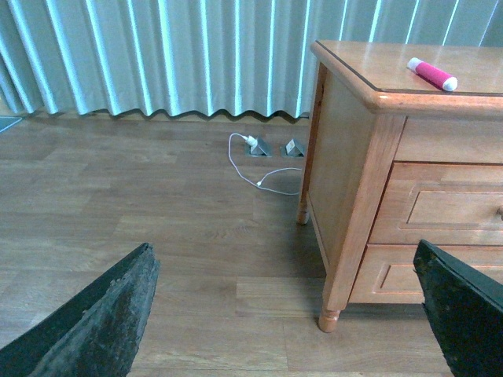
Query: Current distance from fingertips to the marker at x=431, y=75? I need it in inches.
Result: It measures 15.8 in.
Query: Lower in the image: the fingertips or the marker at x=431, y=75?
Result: The fingertips are lower in the image.
